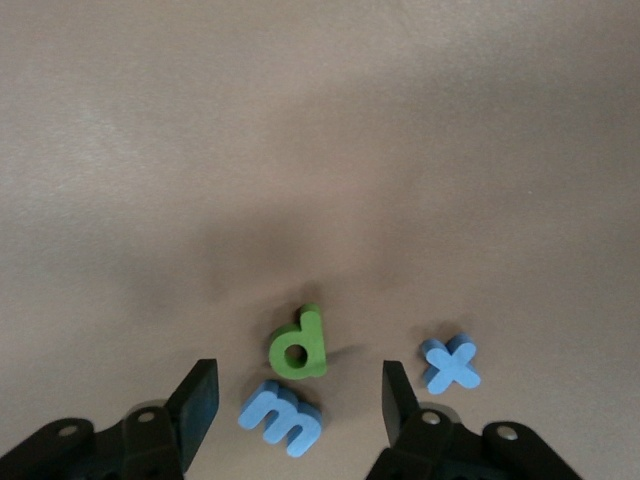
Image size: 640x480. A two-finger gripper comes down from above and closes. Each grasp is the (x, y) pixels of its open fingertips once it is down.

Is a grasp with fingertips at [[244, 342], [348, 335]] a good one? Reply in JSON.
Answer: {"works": true}

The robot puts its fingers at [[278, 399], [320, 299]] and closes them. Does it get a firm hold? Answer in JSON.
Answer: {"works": false, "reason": "blocked"}

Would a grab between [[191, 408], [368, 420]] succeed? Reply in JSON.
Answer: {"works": true}

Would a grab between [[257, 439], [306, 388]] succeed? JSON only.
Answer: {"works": true}

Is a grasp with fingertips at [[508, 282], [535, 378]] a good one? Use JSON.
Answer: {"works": false, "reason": "misses"}

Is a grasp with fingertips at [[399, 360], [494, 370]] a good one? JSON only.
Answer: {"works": true}

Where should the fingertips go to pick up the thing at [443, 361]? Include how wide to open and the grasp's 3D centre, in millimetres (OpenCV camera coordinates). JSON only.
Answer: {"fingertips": [[397, 368], [497, 351]], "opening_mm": 46, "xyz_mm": [56, 53, 176]}

